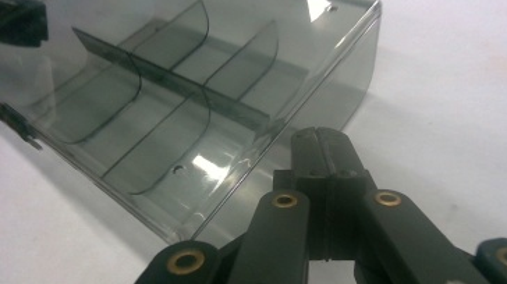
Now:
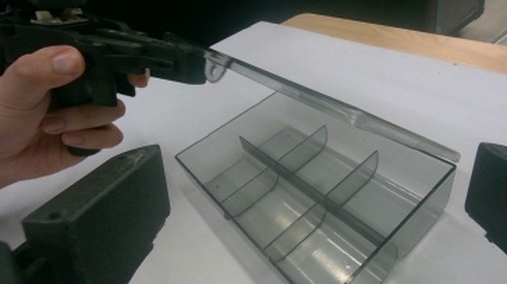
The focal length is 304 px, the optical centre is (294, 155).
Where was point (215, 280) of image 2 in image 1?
[45, 241]
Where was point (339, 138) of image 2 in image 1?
[224, 19]
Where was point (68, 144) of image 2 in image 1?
out of view
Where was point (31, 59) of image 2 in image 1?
out of view
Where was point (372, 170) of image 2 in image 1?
[271, 56]
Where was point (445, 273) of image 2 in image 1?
[376, 165]
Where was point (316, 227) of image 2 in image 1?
[200, 136]
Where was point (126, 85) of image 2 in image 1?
out of view
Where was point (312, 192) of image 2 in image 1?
[187, 89]
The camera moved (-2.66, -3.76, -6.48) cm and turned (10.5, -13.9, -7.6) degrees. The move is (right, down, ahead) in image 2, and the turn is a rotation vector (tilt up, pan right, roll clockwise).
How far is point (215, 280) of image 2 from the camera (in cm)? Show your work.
Same point in image 1: (45, 241)
Lens distortion: small
Corrected for the turn = (45, 241) rotated by (-10.5, 13.9, 7.6) degrees = (129, 260)
Parallax in x = 129 - 215 = -86 px
Pixels from centre = 129 - 294 = -165 px
Depth = (focal length · move right - pixels from centre · move ahead) / parallax = (304 · (-2.66) - (-165) · (-6.48)) / (-86) = (-808.64 - 1069.2) / (-86) = -1877.84 / (-86) = 21.8 cm
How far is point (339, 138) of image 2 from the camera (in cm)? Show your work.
Same point in image 1: (224, 19)
Lens distortion: small
Corrected for the turn = (224, 19) rotated by (-10.5, 13.9, 7.6) degrees = (314, 81)
Parallax in y = 81 - 138 = -57 px
Pixels from centre = 81 - 155 = -74 px
Depth = (focal length · move down - pixels from centre · move ahead) / parallax = (304 · (-3.76) - (-74) · (-6.48)) / (-57) = (-1143.04 - 479.52) / (-57) = -1622.56 / (-57) = 28.5 cm
